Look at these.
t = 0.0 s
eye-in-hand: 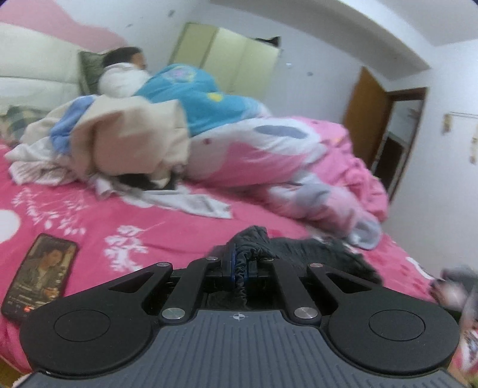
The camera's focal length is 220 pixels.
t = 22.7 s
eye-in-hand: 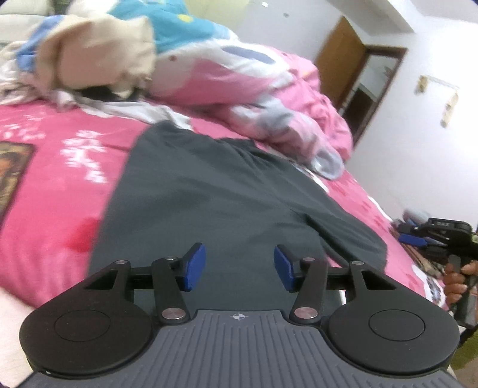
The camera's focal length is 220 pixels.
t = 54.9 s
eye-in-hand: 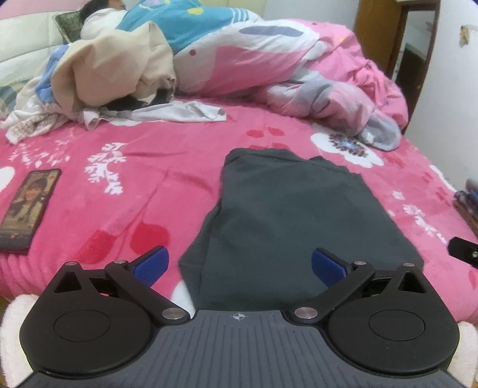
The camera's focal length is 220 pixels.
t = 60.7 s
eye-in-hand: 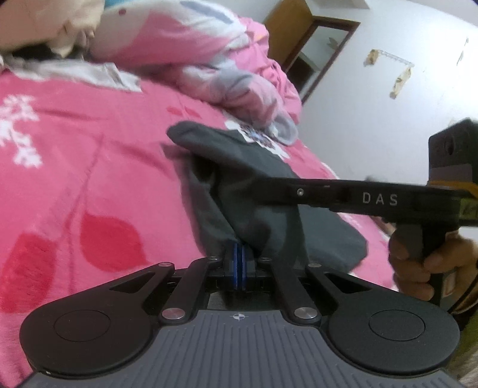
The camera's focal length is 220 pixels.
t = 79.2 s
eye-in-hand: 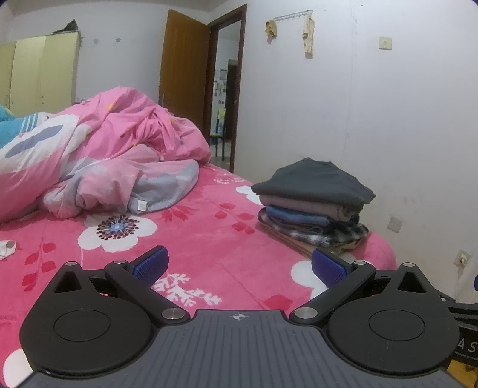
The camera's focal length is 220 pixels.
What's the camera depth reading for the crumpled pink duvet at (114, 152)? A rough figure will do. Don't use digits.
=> Seventy-seven centimetres
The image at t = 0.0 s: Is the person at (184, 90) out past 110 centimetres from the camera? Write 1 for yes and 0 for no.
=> 0
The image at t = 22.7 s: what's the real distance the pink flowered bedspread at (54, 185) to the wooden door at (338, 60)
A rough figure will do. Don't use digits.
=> Two hundred eighty-five centimetres
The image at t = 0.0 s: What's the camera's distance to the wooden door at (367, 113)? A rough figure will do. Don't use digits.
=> Two hundred twenty-five centimetres
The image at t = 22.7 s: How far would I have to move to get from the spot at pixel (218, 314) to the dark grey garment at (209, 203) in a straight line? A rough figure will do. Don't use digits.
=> Twenty-four centimetres
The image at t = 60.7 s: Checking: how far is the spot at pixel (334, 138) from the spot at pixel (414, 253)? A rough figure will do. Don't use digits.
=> One hundred ninety-eight centimetres
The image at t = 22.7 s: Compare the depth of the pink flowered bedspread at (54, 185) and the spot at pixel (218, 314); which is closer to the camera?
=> The spot at pixel (218, 314)
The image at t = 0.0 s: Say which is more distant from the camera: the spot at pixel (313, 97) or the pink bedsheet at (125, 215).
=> The spot at pixel (313, 97)
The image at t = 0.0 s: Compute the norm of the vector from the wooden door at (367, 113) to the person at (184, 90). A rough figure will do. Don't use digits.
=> Two hundred forty-five centimetres
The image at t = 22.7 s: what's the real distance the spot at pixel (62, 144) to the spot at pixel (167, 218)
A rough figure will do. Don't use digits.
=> Twenty-one centimetres
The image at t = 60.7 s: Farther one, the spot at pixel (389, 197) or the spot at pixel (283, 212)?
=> The spot at pixel (283, 212)
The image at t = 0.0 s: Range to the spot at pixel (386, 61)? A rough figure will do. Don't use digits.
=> Two hundred thirteen centimetres
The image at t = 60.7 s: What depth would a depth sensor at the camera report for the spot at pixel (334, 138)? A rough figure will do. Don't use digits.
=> One hundred eighty-six centimetres
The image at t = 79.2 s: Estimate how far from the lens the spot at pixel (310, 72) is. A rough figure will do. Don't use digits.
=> One hundred thirty-six centimetres
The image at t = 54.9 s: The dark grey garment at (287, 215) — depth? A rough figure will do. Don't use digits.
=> Twenty-five centimetres
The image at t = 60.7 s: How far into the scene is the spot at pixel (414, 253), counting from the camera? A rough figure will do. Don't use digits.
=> Thirteen centimetres
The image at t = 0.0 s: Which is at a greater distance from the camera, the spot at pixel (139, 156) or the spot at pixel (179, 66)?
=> The spot at pixel (179, 66)
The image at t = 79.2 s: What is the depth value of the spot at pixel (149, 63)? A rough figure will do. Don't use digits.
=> Two hundred eight centimetres
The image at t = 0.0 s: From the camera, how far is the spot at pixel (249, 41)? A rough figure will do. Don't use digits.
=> One hundred eighty-five centimetres
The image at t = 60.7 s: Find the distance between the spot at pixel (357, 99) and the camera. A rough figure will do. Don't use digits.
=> One hundred sixty-nine centimetres
